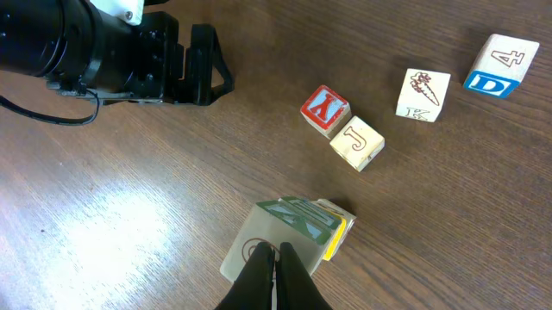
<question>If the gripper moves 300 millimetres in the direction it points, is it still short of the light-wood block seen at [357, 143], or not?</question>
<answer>nope</answer>
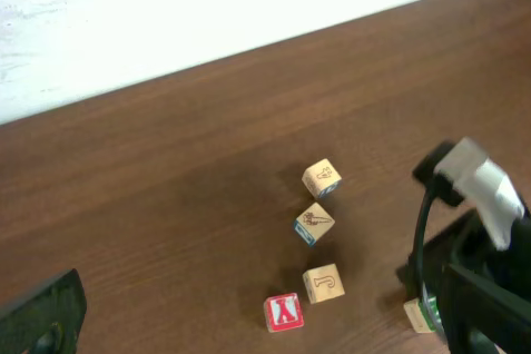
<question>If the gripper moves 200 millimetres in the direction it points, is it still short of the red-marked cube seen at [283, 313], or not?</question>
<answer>nope</answer>
